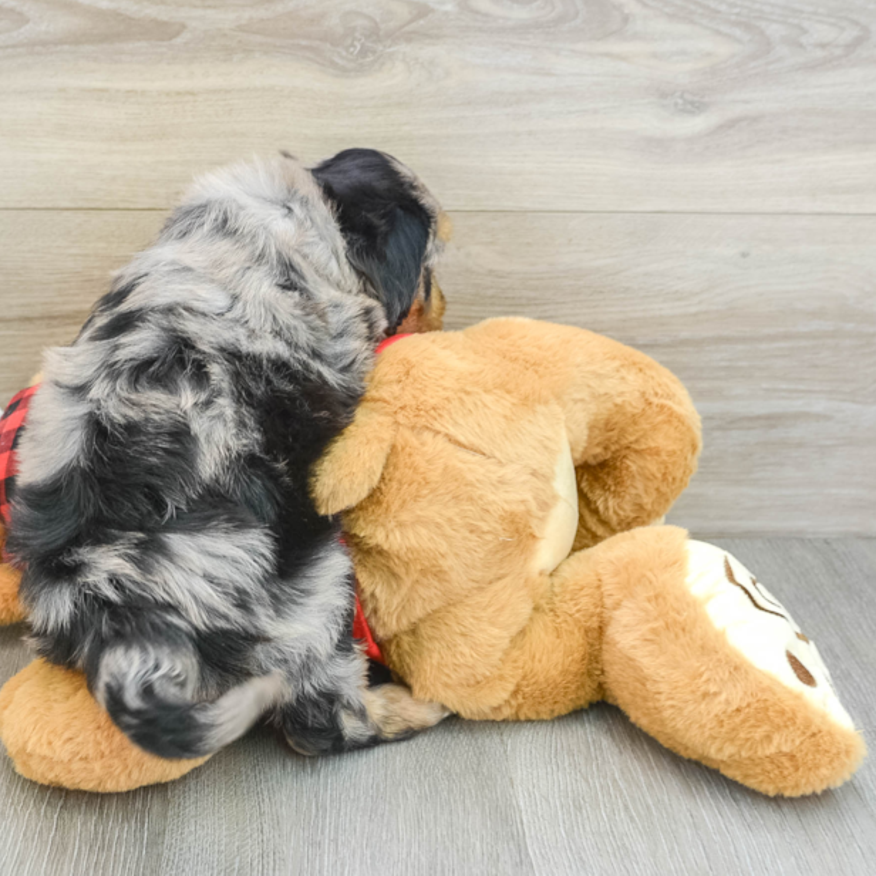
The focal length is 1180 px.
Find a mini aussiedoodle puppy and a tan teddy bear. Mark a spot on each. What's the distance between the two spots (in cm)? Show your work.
Mini aussiedoodle puppy: at (225, 461), depth ≈ 46.2 cm
Tan teddy bear: at (497, 568), depth ≈ 49.7 cm
Difference in the image plane ≈ 12.2 cm
Depth difference = 49.7 − 46.2 = 3.5 cm
Distance = √(difference in the image plane² + depth difference²) = √(12.2² + 3.5²) = 12.7 cm
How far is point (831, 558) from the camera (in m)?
0.66
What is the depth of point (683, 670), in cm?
48.9
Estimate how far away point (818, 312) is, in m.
0.63
